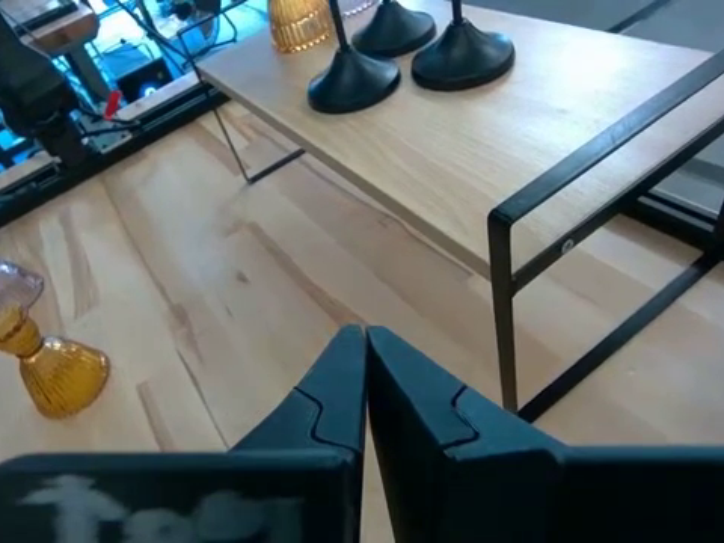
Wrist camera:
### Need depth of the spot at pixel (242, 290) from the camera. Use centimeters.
The spot at pixel (242, 290) sits about 45 centimeters away.

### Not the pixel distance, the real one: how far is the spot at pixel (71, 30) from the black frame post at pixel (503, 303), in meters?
approx 1.71 meters

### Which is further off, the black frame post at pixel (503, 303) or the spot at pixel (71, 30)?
The farther one is the spot at pixel (71, 30).

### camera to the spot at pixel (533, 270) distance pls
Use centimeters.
I'd estimate 22 centimeters.

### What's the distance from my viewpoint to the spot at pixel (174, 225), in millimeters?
It's roughly 550 millimeters from the lens.

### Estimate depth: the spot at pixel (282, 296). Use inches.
Estimated at 17 inches.

